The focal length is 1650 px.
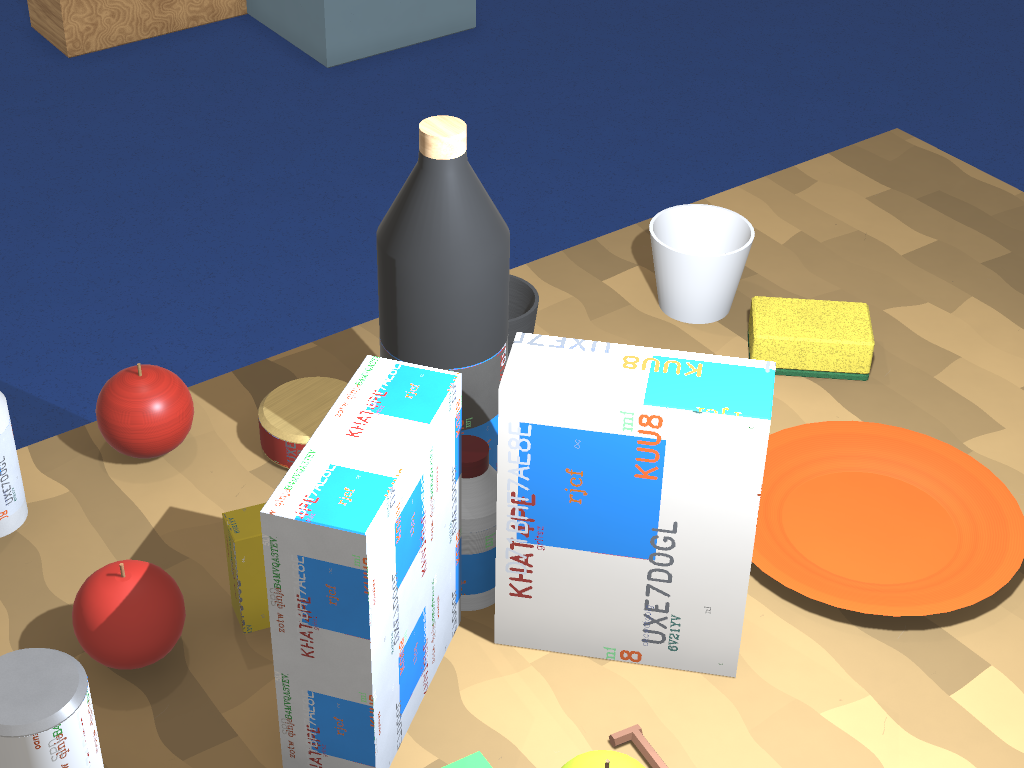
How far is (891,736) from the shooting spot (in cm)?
104.3

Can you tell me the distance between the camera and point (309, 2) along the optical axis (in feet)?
10.698

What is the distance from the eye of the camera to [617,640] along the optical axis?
42.57 inches

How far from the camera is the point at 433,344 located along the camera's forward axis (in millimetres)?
1082

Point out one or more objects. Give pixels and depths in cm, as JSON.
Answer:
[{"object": "plate", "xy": [884, 520], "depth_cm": 121.0}]

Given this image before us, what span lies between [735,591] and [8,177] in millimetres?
2186

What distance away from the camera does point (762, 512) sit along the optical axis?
1206mm

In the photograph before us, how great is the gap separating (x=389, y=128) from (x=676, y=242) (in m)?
1.714

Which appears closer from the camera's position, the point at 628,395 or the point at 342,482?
the point at 342,482

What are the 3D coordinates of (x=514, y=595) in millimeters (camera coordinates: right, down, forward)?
(2, 138, 1075)

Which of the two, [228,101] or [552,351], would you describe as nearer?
[552,351]

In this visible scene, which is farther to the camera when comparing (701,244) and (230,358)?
(230,358)

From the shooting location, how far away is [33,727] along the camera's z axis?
876 mm

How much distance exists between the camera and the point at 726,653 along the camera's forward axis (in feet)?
3.513

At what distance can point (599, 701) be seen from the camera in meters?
1.063

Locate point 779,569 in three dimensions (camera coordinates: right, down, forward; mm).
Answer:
(186, 129, 1147)

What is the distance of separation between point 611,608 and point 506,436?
14.7 cm

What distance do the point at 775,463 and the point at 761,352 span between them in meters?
0.135
